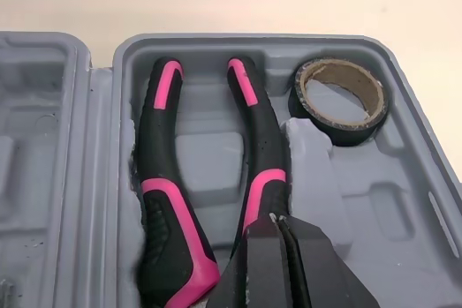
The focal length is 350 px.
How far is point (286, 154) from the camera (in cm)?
12.4
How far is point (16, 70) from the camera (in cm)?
12.9
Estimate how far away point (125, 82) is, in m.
0.130
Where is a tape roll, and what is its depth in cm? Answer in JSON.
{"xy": [340, 72], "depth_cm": 15.2}
